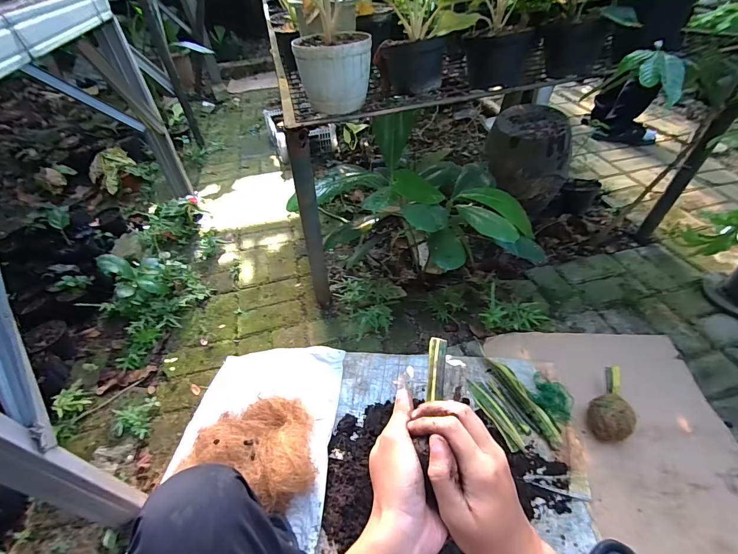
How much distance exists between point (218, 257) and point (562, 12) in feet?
4.104

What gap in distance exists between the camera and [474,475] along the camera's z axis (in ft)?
0.929

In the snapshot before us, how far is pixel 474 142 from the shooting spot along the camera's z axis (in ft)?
6.473

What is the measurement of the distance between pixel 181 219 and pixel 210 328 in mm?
659

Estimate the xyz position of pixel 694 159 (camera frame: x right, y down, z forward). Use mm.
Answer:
(959, -346, 1084)

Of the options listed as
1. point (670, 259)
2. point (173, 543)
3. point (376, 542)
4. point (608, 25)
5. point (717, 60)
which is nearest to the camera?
point (376, 542)

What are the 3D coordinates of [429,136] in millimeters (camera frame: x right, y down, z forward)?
(332, -773, 2026)

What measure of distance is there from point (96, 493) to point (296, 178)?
69.9 centimetres

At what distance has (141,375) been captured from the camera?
1038 mm

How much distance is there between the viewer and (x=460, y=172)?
1.123 metres

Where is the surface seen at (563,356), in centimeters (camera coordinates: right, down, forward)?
(49.9, 20.4, 94.7)

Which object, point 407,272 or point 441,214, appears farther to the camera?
point 407,272

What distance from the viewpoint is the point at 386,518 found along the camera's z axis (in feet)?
0.924

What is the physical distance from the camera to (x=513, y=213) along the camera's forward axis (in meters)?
0.997

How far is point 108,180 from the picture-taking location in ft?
5.671

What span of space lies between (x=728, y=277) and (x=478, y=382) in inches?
33.22

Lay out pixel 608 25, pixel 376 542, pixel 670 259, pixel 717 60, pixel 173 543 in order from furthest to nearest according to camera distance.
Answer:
pixel 670 259, pixel 717 60, pixel 608 25, pixel 173 543, pixel 376 542

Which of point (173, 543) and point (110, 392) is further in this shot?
point (110, 392)

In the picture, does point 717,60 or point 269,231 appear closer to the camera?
point 717,60

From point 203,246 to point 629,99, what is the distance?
1.987m

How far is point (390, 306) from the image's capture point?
1136 mm

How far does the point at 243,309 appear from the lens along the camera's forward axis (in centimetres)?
119.3

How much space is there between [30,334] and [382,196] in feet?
3.579
